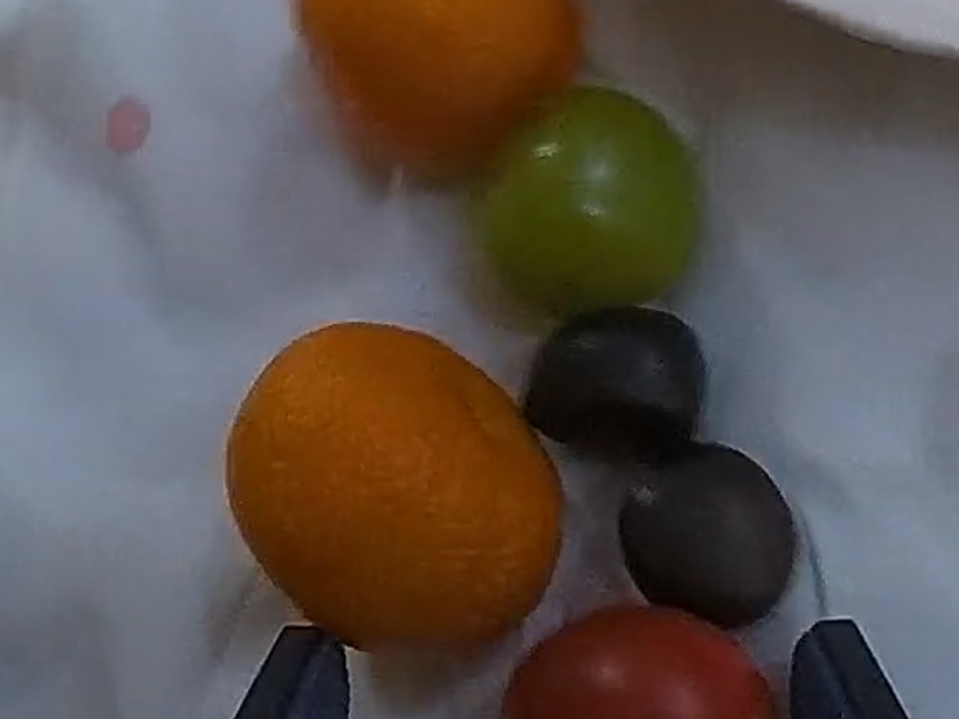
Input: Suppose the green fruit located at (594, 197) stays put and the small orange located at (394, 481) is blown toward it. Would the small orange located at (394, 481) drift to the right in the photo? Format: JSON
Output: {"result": "yes"}
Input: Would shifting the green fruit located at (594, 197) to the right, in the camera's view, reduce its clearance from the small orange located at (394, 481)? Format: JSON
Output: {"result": "no"}
